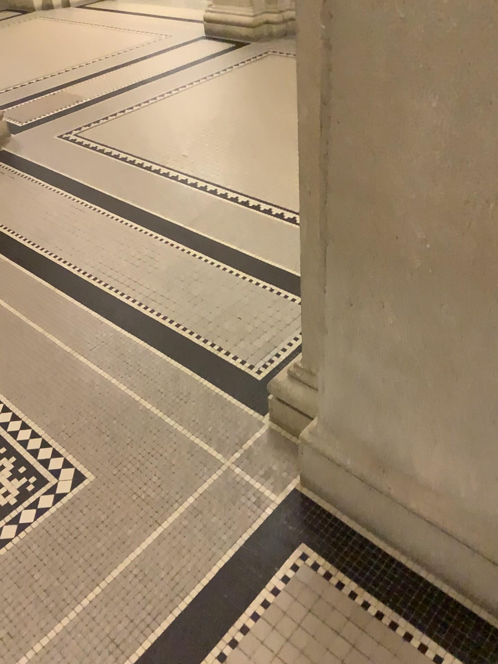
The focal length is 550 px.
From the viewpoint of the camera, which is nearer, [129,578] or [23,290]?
[129,578]

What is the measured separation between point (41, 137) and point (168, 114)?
3.09 ft

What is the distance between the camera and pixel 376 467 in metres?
1.37

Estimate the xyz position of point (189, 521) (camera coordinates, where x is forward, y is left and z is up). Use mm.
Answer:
(1565, 166, -558)

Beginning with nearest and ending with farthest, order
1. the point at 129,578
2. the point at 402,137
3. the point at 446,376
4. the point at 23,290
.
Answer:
the point at 402,137
the point at 446,376
the point at 129,578
the point at 23,290

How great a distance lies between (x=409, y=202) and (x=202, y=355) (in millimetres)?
1302

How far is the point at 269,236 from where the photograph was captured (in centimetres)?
269

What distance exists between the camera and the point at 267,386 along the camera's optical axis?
189cm

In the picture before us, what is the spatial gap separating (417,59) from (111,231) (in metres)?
2.31

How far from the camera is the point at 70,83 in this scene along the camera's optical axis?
495 cm

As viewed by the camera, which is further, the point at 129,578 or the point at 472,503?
the point at 129,578

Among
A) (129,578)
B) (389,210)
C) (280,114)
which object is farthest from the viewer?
(280,114)

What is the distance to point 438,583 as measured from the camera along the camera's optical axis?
1381 mm

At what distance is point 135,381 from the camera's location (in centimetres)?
202

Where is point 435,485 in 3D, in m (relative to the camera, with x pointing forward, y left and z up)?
(1.25, -0.43, -0.36)

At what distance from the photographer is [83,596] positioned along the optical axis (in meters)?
1.42

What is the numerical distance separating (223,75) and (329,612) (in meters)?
4.51

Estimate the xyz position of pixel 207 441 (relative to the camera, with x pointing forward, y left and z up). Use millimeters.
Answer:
(1782, 130, -375)

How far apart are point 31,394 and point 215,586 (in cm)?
101

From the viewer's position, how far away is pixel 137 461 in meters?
1.74

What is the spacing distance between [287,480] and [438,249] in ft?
3.12

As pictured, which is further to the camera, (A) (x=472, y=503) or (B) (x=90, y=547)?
(B) (x=90, y=547)

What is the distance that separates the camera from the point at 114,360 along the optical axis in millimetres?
2111
